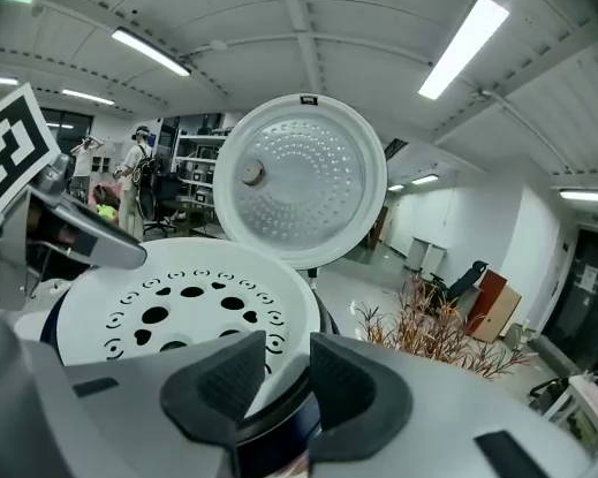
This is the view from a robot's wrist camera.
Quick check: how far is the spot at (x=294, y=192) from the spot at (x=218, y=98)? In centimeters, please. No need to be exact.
~411 centimetres
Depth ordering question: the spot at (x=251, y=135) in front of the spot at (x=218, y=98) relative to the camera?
Yes
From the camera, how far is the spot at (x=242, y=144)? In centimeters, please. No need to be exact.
~26 centimetres
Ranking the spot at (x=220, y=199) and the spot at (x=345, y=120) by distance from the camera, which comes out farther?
The spot at (x=220, y=199)
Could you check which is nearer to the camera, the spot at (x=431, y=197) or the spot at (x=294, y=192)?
The spot at (x=294, y=192)
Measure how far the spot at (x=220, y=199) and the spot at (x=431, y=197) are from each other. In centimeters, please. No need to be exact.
~516 centimetres
